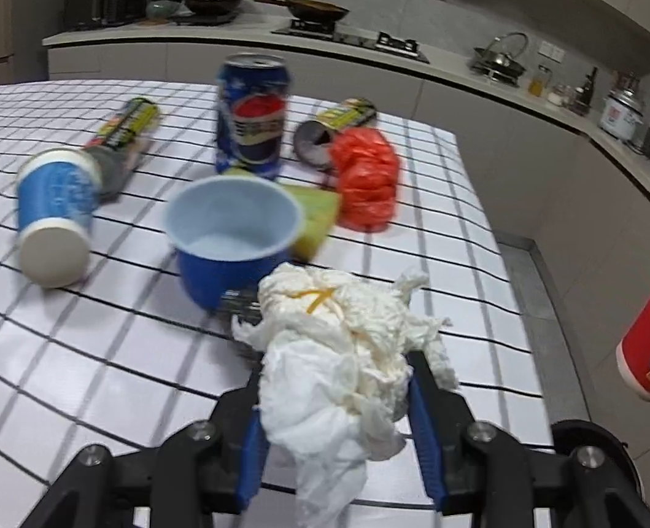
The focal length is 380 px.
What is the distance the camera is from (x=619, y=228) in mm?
1151

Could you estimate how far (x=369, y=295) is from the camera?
0.392ft

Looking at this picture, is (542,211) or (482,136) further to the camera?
(542,211)

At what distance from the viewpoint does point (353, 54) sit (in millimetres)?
1417

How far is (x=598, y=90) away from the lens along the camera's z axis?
168.8cm

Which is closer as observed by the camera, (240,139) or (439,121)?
(240,139)

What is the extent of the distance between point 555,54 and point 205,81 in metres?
1.930

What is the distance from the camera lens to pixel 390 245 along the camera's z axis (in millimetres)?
295

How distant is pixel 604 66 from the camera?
157.2cm

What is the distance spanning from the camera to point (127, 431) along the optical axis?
5.86 inches

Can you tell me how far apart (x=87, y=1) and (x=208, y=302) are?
2.218 m

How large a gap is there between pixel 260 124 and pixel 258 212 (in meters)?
0.087

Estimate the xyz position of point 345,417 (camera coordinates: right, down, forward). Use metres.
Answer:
(0.005, 0.039, 0.090)

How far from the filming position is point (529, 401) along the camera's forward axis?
0.660 feet

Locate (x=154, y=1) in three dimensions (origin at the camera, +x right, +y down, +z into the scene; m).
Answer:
(-0.966, -1.465, 1.569)

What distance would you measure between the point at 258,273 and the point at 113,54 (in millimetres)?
1951

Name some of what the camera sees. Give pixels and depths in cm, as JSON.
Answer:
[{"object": "blue bowl", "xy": [234, 234], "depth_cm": 25.4}, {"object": "Pepsi can", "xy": [253, 115], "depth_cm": 27.7}, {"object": "checked table", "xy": [44, 388], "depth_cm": 15.3}, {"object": "orange plastic bag", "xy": [366, 176], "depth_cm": 29.5}, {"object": "tipped blue cup", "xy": [56, 216], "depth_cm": 18.0}, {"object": "crumpled white tissue", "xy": [345, 357], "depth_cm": 9.9}]
